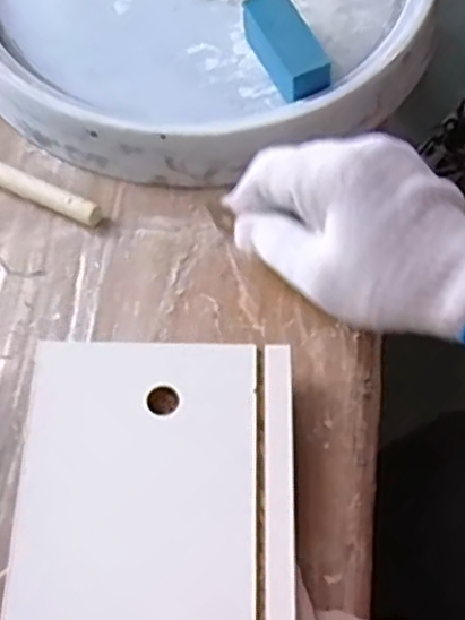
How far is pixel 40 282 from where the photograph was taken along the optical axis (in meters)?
0.41

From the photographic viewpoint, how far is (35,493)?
31.7cm

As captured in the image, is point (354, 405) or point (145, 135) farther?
point (145, 135)

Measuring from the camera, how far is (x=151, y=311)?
0.40 metres

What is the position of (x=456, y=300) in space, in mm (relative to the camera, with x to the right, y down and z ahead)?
(99, -4, 320)

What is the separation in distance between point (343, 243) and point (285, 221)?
0.04 m

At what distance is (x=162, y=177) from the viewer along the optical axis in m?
0.43

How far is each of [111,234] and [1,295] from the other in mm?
67

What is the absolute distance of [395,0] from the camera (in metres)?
0.47

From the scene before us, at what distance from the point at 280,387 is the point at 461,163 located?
116.2cm

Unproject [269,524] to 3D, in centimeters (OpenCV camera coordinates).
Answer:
(1.6, 9.3, 31.3)

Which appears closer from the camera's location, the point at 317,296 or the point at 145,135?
the point at 317,296

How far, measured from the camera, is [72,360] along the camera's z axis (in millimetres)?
349

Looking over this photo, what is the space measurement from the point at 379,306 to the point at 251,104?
0.536ft

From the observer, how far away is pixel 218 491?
331mm

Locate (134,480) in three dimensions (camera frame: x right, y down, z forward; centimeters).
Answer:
(-4.3, 7.6, 32.7)

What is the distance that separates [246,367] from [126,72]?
8.13 inches

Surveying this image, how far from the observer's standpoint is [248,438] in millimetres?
337

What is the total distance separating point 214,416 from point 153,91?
0.21 metres

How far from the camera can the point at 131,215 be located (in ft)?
1.39
